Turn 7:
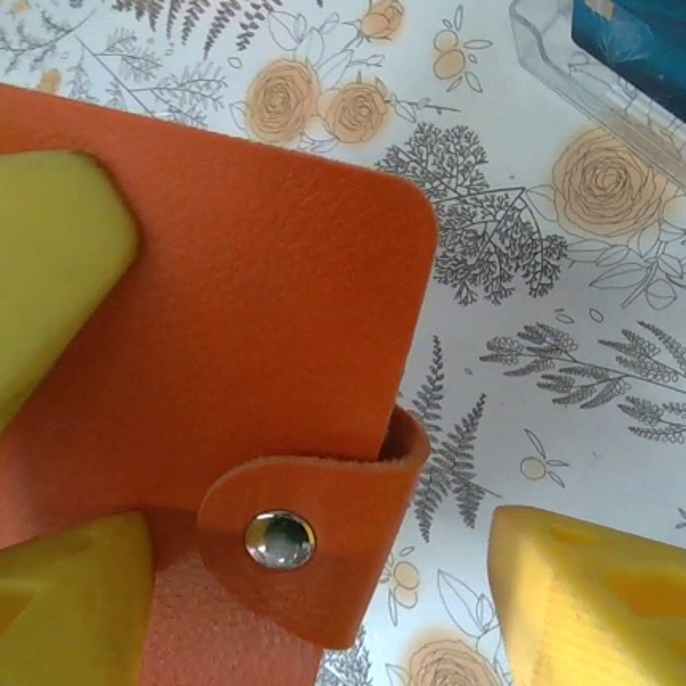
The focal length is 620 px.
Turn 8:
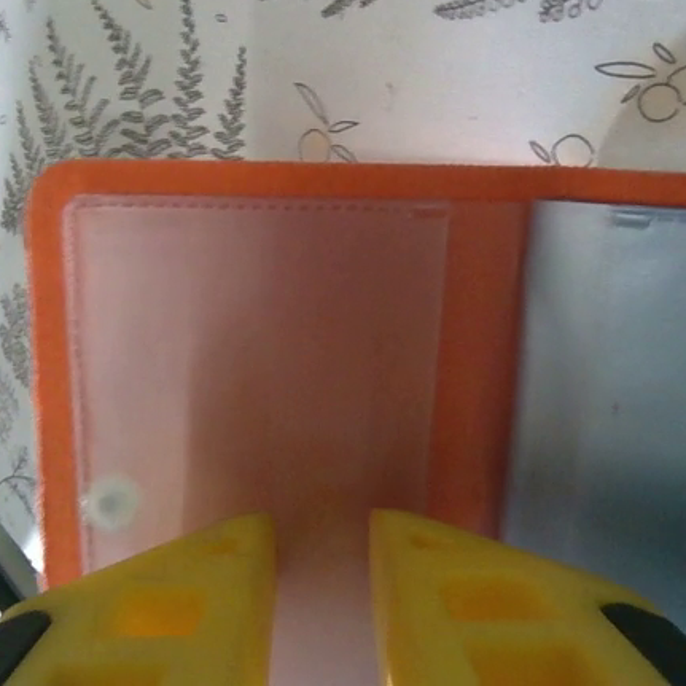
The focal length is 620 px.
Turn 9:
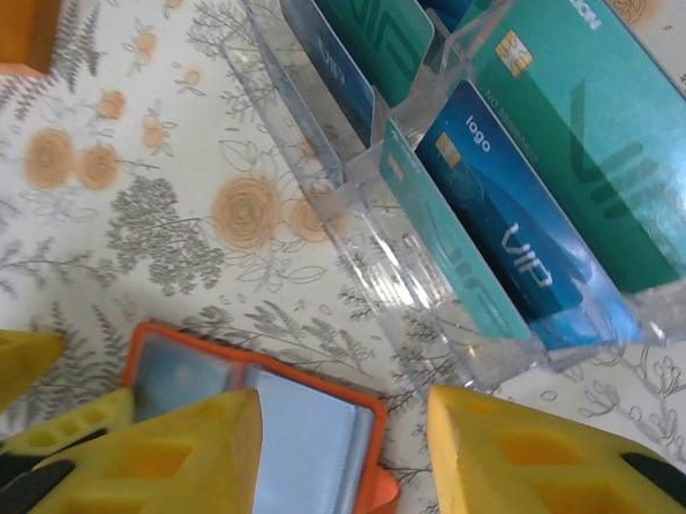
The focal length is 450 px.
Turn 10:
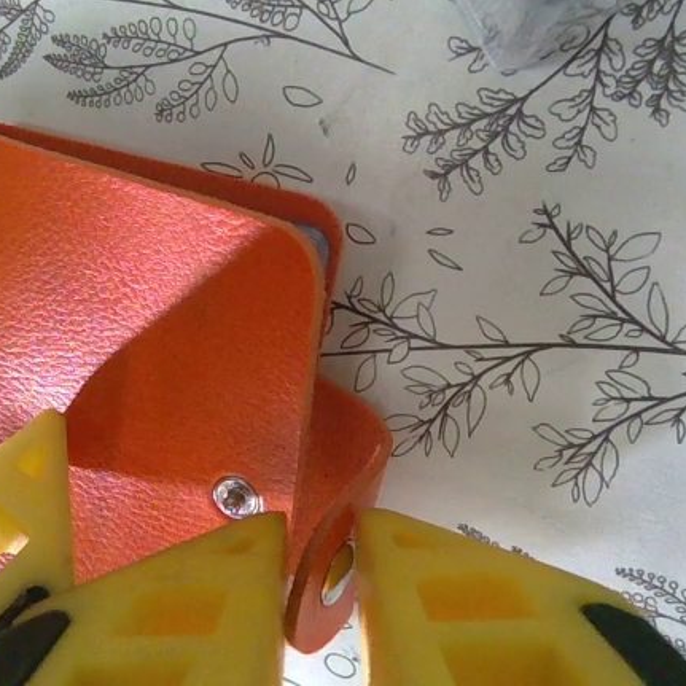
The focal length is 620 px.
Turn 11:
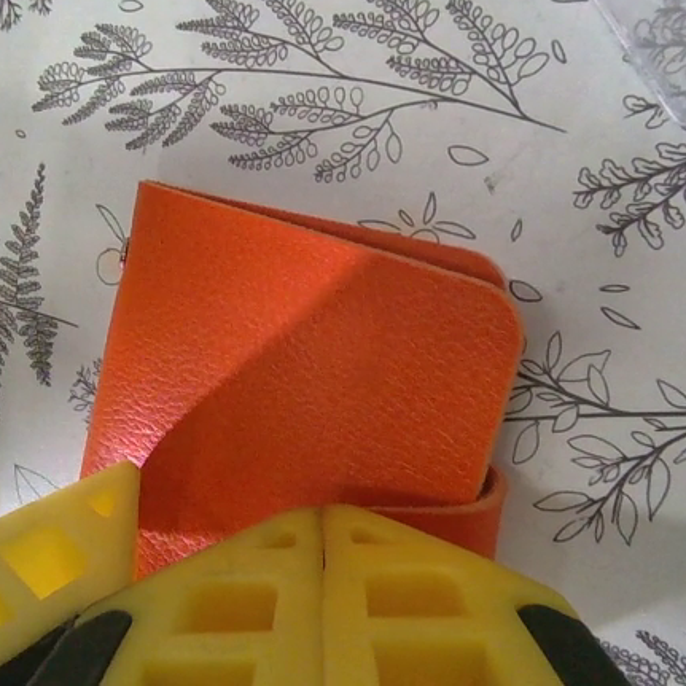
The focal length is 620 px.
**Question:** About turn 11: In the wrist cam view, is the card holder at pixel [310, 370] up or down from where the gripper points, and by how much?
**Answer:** 21 millimetres up

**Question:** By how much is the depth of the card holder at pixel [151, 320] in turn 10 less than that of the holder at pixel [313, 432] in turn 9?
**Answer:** 121 millimetres

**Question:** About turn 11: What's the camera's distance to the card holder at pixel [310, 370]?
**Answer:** about 97 millimetres

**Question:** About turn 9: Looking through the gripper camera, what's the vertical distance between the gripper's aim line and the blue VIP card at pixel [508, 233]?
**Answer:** 12 millimetres up

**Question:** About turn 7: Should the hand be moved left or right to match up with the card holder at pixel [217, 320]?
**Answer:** left

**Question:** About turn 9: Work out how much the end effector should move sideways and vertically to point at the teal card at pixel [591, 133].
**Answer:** 67 millimetres to the right; 46 millimetres up

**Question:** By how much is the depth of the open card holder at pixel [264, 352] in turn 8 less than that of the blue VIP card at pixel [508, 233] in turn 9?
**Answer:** 54 millimetres

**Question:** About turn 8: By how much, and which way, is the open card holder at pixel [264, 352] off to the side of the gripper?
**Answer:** 8 millimetres to the left

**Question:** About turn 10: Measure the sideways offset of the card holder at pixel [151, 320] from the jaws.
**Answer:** 27 millimetres to the left

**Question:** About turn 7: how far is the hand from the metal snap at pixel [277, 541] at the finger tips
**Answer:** about 13 millimetres

